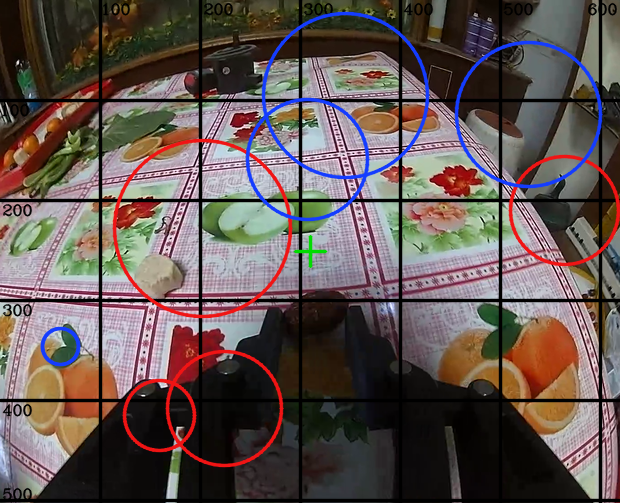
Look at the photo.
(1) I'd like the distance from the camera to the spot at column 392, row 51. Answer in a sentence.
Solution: From where the picture was taken, the spot at column 392, row 51 is about 0.832 m away.
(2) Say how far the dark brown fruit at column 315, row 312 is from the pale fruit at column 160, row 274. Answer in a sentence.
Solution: In the real scene, the dark brown fruit at column 315, row 312 and the pale fruit at column 160, row 274 are separated by 0.080 m, point to point.
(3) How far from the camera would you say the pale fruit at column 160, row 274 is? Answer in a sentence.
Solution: The distance from the camera to the pale fruit at column 160, row 274 is 0.126 m.
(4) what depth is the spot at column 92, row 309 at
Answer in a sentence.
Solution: Looking through the camera, the spot at column 92, row 309 is about 0.121 m away.
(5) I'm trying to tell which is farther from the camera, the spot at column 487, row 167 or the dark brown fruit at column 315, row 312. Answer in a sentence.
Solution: Of the pair the spot at column 487, row 167 and the dark brown fruit at column 315, row 312, the one farther out is the spot at column 487, row 167.
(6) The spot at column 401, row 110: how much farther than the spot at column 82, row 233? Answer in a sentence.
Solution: The depth of the spot at column 401, row 110 exceeds that of the spot at column 82, row 233 by 0.080 m.
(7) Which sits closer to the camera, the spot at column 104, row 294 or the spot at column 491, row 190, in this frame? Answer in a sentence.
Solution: Measured from the camera, the closer of the spot at column 104, row 294 and the spot at column 491, row 190 is the spot at column 104, row 294.
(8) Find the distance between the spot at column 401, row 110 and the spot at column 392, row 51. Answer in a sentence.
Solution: The spot at column 401, row 110 and the spot at column 392, row 51 are 0.898 m apart.
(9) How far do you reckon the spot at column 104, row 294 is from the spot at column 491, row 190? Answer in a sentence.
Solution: Going straight from the spot at column 104, row 294 to the spot at column 491, row 190 covers 0.253 m.
